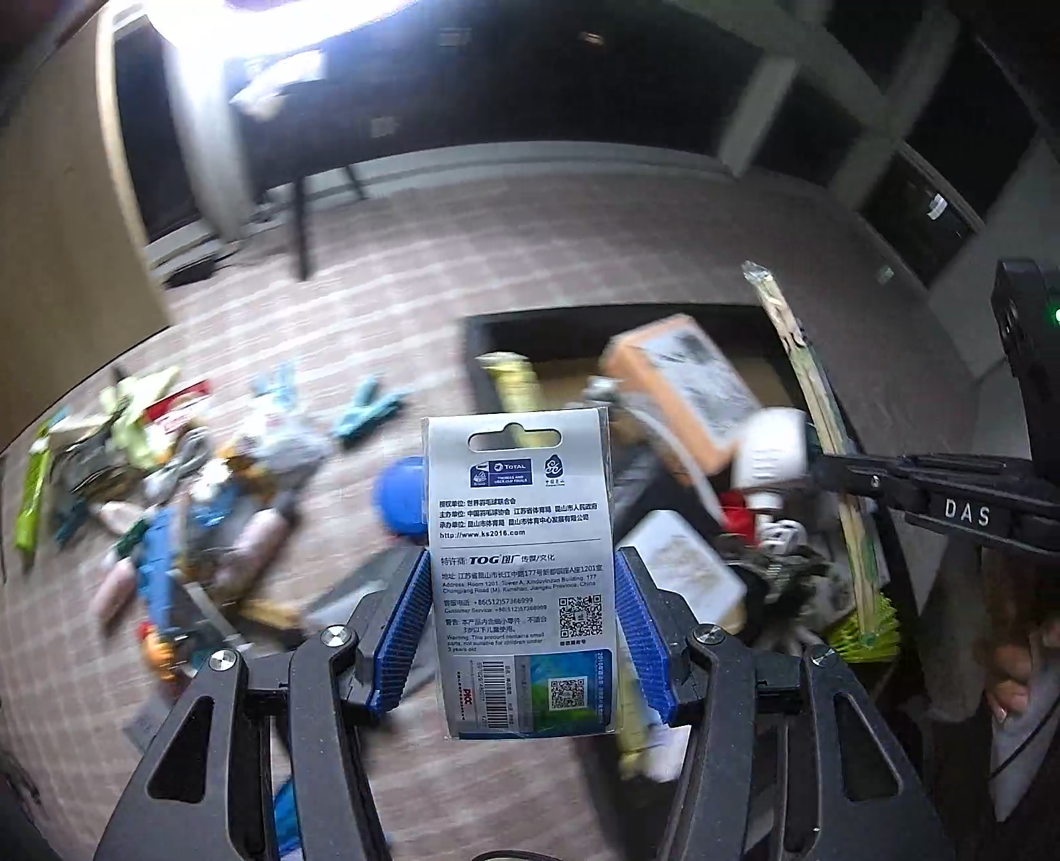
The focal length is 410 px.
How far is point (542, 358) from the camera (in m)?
0.29
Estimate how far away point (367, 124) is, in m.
0.34
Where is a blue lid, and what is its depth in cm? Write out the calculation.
Location: (401, 494)
Edges: (398, 459), (401, 537)
Apparent size = sqrt((401 - 398)^2 + (537 - 459)^2) = 78 px
Real size ≈ 4.4 cm
Distance = focal length * real size / apparent size = 410 * 4.4 / 78 = 23.1 cm
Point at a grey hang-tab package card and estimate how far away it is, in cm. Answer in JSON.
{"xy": [521, 570], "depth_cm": 10.9}
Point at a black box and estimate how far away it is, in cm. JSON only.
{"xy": [477, 358], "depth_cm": 22.7}
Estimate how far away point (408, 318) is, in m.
0.29
